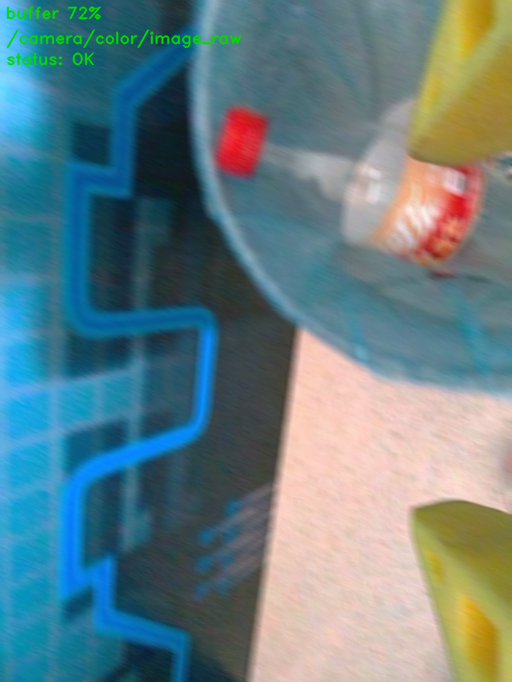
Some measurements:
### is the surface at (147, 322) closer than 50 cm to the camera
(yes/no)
yes

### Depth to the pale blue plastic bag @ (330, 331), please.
20 cm

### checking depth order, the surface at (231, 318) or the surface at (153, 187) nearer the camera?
the surface at (153, 187)

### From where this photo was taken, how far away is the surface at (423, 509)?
9 cm

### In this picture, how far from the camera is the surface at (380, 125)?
23 cm

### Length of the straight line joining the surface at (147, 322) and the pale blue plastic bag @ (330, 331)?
21 cm

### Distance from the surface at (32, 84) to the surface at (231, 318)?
25 cm

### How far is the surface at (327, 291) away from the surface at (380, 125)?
9 cm

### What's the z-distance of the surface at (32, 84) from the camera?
27 cm

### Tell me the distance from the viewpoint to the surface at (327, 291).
23 cm

